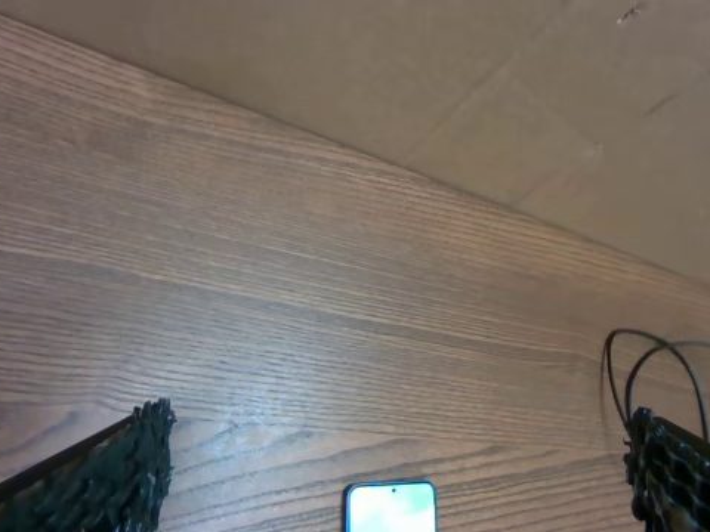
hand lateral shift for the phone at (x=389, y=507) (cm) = left: 1.1
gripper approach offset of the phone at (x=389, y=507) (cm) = 16.7
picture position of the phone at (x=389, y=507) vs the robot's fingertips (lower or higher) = lower
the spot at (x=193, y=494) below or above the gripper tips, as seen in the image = below
